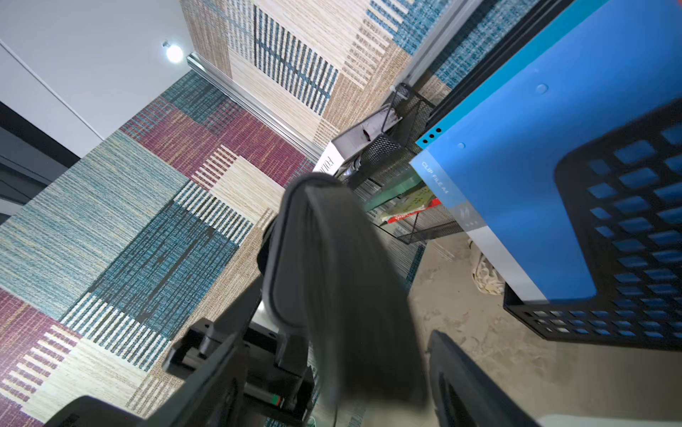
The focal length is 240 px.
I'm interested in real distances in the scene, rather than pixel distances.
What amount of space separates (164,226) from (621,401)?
86.6 cm

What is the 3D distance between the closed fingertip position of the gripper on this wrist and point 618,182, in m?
0.225

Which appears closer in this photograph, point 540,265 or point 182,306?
point 540,265

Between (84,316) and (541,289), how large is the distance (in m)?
0.872

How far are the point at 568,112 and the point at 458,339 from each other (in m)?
0.440

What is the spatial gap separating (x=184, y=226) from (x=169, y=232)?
0.113ft

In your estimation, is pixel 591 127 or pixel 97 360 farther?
pixel 97 360

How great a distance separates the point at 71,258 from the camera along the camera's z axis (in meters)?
0.545

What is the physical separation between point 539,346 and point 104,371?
0.845 metres

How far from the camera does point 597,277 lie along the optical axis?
9.35 inches

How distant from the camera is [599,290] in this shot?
0.815 ft

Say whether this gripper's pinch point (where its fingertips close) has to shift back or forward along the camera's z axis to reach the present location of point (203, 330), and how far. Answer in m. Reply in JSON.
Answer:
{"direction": "forward", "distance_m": 0.059}

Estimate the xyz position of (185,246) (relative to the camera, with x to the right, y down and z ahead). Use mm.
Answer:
(-400, 85, 631)

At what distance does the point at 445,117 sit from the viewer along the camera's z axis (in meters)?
0.335

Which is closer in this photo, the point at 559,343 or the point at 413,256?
the point at 559,343

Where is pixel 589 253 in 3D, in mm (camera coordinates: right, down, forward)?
(234, 36, 222)

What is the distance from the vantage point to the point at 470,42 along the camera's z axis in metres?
0.384

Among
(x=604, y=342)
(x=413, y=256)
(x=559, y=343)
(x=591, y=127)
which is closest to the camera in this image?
(x=591, y=127)

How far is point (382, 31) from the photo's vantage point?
1.396ft

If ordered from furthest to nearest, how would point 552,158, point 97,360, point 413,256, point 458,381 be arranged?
point 413,256 > point 97,360 > point 552,158 > point 458,381

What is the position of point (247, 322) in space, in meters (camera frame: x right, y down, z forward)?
(-0.060, 0.069, 0.161)

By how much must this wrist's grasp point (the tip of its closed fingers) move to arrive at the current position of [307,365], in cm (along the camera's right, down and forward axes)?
(-2.1, 4.8, 7.0)

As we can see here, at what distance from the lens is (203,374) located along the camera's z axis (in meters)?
0.073

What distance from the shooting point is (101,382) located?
1.696 ft

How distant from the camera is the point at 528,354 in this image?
376mm

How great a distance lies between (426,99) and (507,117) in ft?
0.749

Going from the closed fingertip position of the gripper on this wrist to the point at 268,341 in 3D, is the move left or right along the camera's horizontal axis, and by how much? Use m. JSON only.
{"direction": "left", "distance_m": 0.048}
